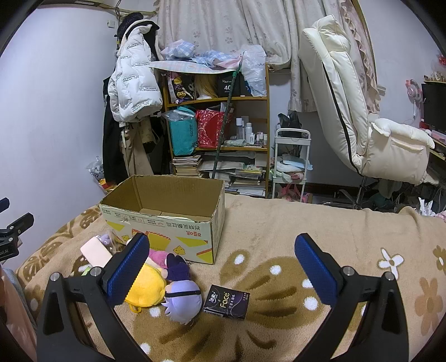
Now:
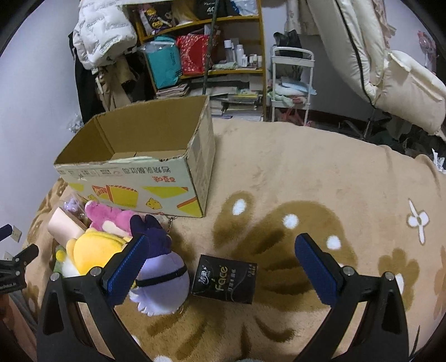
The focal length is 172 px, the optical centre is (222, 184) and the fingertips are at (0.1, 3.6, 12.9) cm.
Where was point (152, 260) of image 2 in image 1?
[180, 282]
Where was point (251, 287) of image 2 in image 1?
[245, 307]
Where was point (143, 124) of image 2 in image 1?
[172, 192]
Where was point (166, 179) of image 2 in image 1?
[195, 234]
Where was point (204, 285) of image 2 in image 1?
[212, 303]
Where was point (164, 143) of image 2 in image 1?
[188, 209]
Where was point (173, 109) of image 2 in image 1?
[198, 187]
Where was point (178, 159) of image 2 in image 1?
[206, 222]
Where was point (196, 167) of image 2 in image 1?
[214, 229]
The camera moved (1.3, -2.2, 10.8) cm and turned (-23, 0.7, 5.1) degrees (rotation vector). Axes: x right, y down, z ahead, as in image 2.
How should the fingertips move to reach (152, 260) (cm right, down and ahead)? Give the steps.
Same point in image 1: (180, 282)
Lens distortion: too large to triangulate
Depth ≈ 14.3 cm
Right of the camera ≈ -6.6 cm
Down from the camera ≈ 7.2 cm
Offset = (right, down, depth) - fingertips = (-6.6, 7.2, 14.3) - (0.1, 3.6, 12.9) = (-6.7, 3.6, 1.4) cm
Is that point where the fingertips would close? no
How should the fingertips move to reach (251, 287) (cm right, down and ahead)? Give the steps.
Same point in image 1: (245, 307)
Lens distortion: too large to triangulate
Depth ≈ 15.2 cm
Right of the camera ≈ 3.0 cm
Down from the camera ≈ 10.5 cm
Offset = (right, down, depth) - fingertips = (3.0, 10.5, 15.2) - (0.1, 3.6, 12.9) = (2.9, 6.9, 2.3) cm
Is that point where the fingertips would close? no
